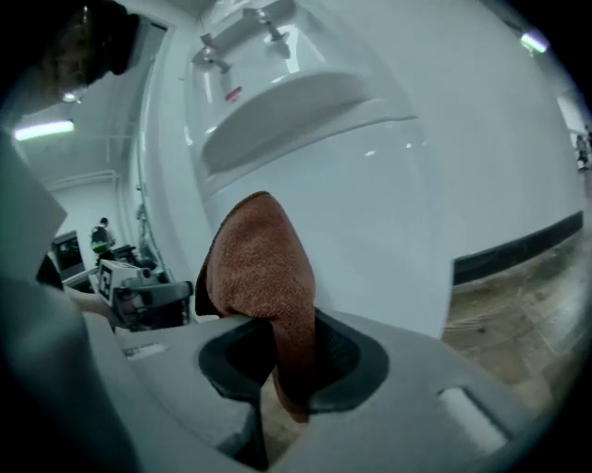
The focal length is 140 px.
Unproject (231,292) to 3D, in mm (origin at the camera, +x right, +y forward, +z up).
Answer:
(-40, 78, -34)

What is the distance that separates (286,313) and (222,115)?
0.271 m

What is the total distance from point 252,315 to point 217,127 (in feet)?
0.843

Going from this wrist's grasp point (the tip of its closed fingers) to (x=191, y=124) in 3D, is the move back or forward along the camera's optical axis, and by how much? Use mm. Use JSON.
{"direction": "forward", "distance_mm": 64}

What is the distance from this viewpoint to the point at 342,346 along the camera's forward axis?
0.061m

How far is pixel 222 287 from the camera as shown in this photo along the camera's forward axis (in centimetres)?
8.0

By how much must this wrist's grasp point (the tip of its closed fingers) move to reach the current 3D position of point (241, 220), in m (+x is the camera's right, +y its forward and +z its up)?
(-0.031, -0.014, 0.065)

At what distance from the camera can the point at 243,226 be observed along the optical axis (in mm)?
91

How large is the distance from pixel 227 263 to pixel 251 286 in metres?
0.023

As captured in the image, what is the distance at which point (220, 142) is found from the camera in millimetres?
169

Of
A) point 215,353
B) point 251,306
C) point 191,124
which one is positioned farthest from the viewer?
point 191,124

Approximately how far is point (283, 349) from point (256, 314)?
3.1 cm

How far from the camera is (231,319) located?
75 millimetres

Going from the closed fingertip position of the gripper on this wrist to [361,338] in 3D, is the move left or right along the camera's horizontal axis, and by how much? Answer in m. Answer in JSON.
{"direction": "right", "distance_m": 0.039}

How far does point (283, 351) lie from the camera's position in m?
0.076

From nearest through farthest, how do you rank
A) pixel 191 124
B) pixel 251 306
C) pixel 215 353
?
pixel 215 353, pixel 251 306, pixel 191 124

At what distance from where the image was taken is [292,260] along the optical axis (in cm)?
8.7

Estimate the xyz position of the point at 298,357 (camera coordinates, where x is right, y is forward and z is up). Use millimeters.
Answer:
(2, 76, -80)

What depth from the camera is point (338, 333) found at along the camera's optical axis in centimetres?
6.6

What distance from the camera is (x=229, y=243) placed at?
88 mm

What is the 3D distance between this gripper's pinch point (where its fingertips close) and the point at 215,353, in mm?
69

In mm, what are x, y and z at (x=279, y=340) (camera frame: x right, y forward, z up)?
(-10, 77, -66)

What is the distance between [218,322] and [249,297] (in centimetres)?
2.4

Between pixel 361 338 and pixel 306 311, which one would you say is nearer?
pixel 361 338

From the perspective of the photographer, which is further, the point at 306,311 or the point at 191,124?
the point at 191,124

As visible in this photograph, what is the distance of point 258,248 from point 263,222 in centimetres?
1.9
